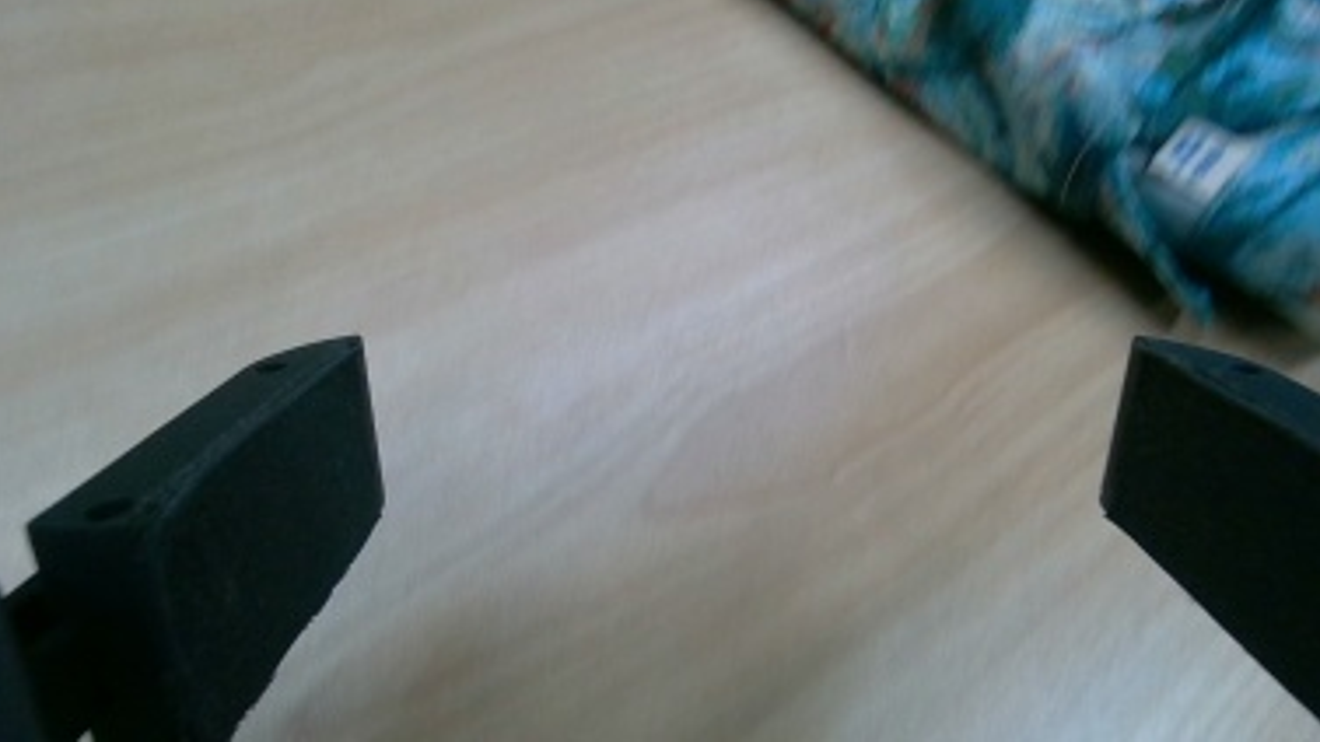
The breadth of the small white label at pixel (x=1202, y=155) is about 15 millimetres.
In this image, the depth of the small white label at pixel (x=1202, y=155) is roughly 164 millimetres.
